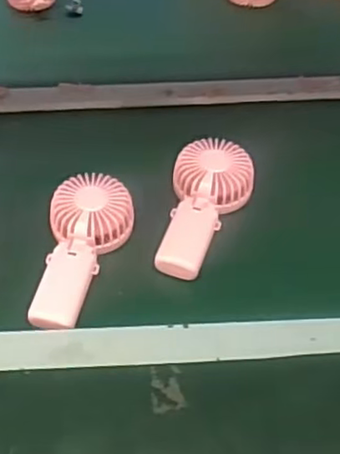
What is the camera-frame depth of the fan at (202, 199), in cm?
66.6
